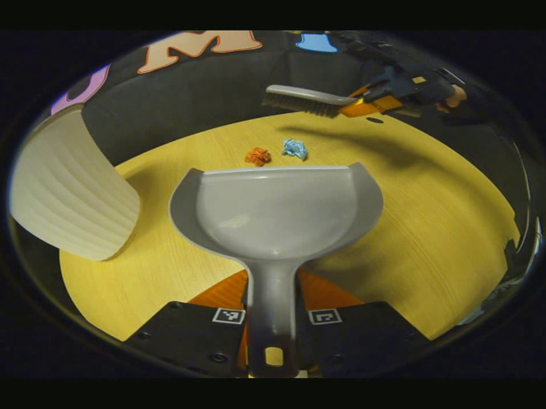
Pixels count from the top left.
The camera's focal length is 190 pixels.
1. If you stretched a string from the grey dustpan at (276, 210) straight to the spot at (237, 279), how long would it be, in mm?
98
2. Compute the depth of the spot at (317, 199) in camera coordinates. [mm]
196
3. how far away is the grey dustpan at (276, 210) from the camera in this shot
[mm]
194
4. Estimate the distance from the camera to the spot at (346, 320). [mm]
62
5. The spot at (237, 279) or the spot at (382, 309): which one is farther away from the camera?
spot at (237, 279)
6. Range to the spot at (336, 315), in mm?
67
7. How far is the spot at (336, 315) located from the spot at (317, 199), in mm?
147
8. Find the distance between the spot at (256, 246) and the camera. [mm]
173
